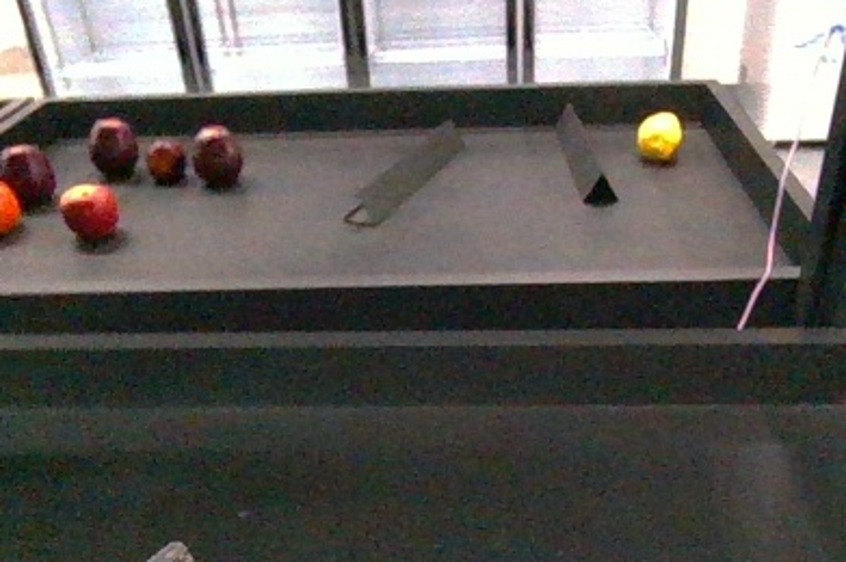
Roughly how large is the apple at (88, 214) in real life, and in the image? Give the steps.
Real size ≈ 7.6 cm
Opposite edges: (88, 184), (88, 241)
Apparent size = 241 - 184 = 57 px
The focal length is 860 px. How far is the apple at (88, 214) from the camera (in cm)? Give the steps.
Distance from the camera = focal length · real size / apparent size = 860 · 7.6 / 57 = 114.7 cm
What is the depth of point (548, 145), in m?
1.455
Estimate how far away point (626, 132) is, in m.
1.501
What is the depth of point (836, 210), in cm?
80.4
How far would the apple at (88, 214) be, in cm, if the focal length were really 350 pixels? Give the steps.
Distance from the camera = focal length · real size / apparent size = 350 · 7.6 / 57 = 46.7 cm
